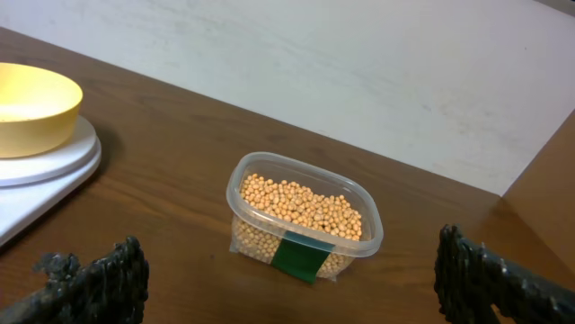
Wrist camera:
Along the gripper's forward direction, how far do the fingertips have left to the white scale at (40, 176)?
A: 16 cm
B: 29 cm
A: 16 cm
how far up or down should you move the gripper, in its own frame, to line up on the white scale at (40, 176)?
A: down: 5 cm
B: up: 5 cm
A: down: 5 cm
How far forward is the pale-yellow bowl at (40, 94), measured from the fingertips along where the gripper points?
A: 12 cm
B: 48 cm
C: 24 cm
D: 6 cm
C: 24 cm
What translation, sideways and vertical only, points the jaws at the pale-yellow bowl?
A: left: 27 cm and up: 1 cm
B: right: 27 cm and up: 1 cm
A: left: 27 cm and up: 1 cm
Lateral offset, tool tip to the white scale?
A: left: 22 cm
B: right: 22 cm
A: left: 22 cm
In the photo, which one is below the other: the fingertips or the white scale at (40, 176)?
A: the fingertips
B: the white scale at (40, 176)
A: the fingertips
